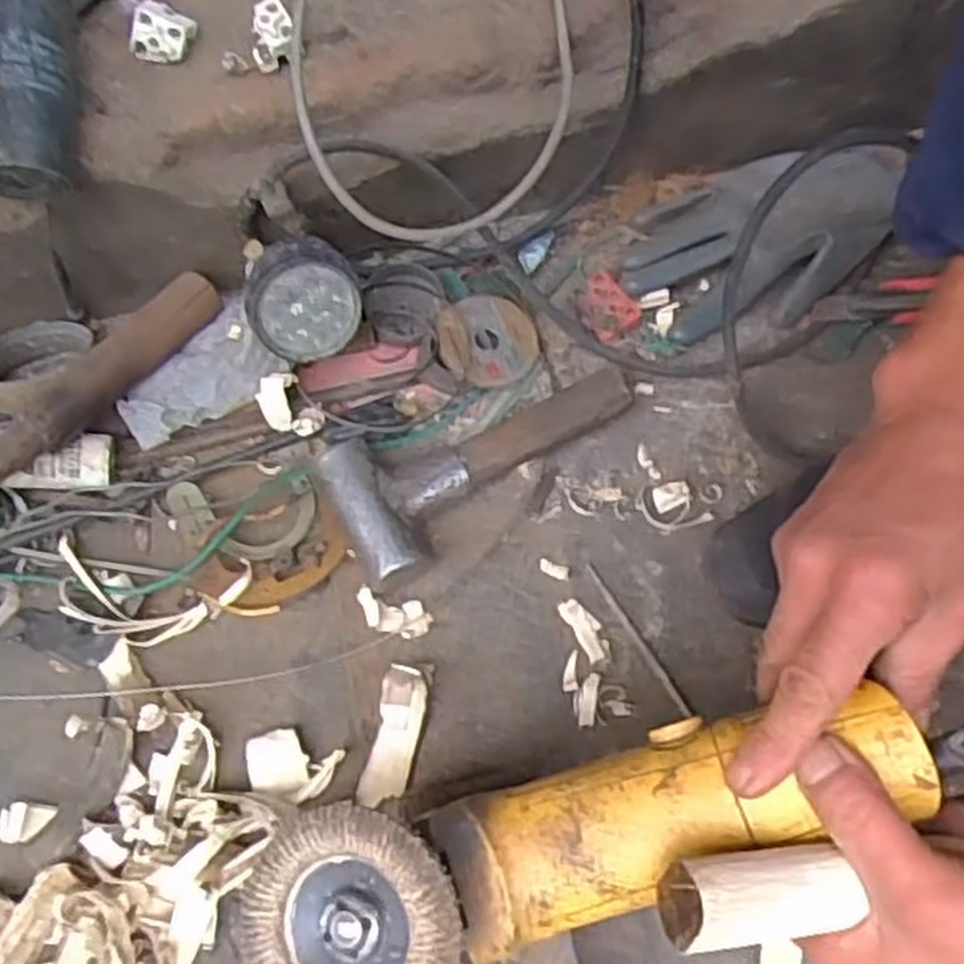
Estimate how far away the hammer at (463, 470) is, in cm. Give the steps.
Opposite edges: (338, 524), (626, 381)
True size across the line of sight ~ 19.8 cm
Apparent size = sqrt((626 - 338)**2 + (524 - 381)**2) = 322 px
Focal length ~ 930 px
Depth = focal length * true size / apparent size = 930 * 19.8 / 322 = 57.2 cm
